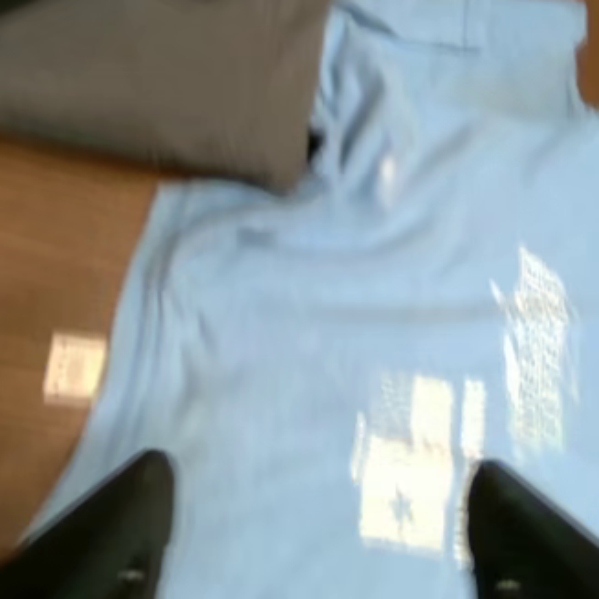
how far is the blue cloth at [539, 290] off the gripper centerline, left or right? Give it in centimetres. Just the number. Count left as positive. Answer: -13.4
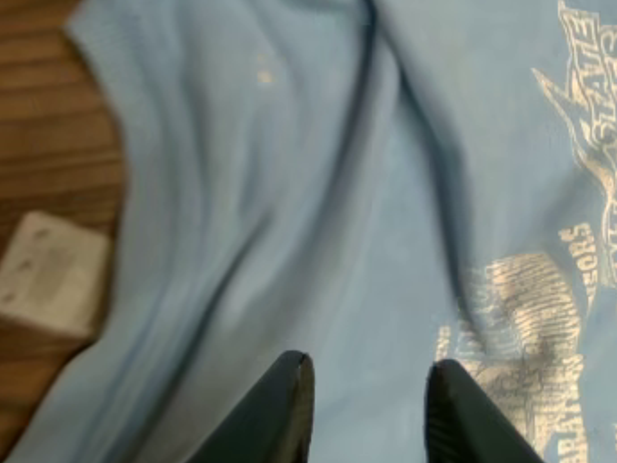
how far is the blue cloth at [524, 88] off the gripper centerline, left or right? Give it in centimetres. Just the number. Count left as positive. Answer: -5.8
